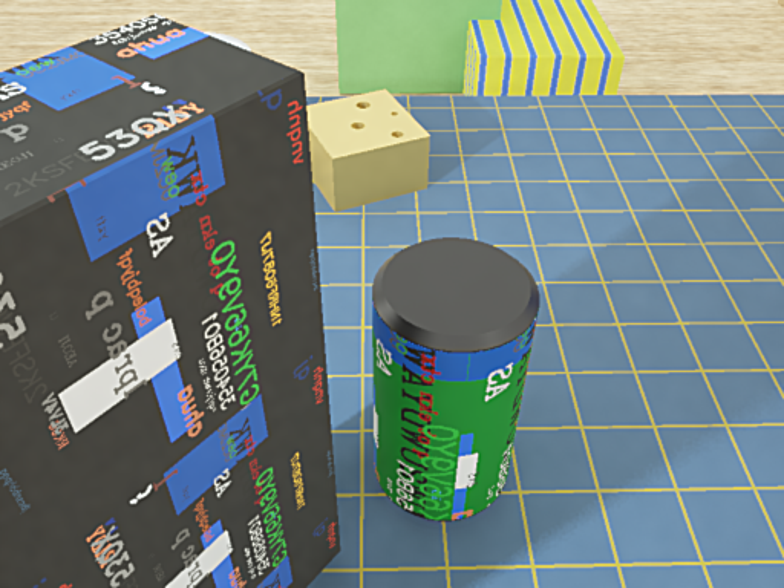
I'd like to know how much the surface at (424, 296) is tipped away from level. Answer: 0°
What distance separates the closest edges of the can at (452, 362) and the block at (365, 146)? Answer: 19.1 cm
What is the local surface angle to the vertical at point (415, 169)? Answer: 0°
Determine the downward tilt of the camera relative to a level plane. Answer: 42°
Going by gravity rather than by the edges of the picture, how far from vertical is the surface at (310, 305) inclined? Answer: 0°
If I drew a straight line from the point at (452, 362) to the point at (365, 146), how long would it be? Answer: 27.4 cm
